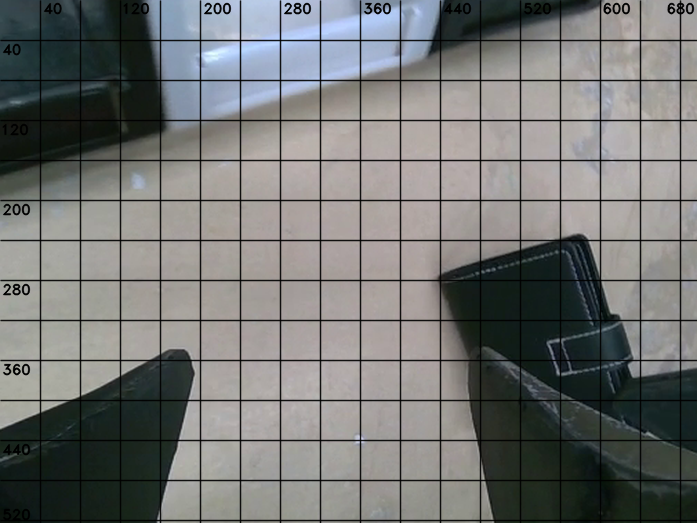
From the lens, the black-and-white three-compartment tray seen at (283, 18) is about 25 cm away.
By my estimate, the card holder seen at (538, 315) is 25 cm from the camera.
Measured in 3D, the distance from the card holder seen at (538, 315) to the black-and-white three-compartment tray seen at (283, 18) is 18 cm.
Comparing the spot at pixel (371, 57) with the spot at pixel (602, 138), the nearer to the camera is the spot at pixel (371, 57).
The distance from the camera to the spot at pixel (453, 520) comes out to 31 cm.
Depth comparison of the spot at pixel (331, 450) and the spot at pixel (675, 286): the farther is the spot at pixel (675, 286).
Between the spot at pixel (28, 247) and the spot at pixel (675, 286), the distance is 40 cm.
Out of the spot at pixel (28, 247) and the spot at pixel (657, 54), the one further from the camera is the spot at pixel (657, 54).
